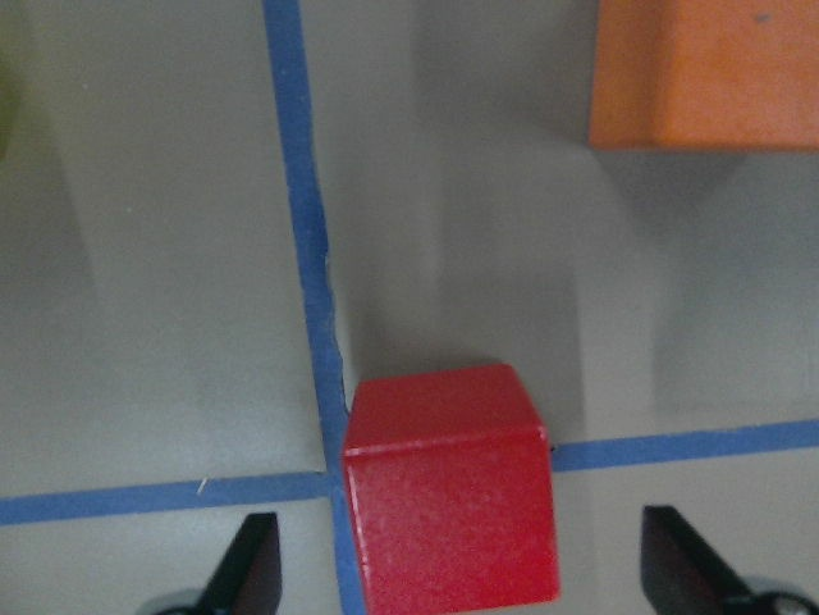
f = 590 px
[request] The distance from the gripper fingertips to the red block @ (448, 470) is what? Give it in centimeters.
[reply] approx 3.0cm
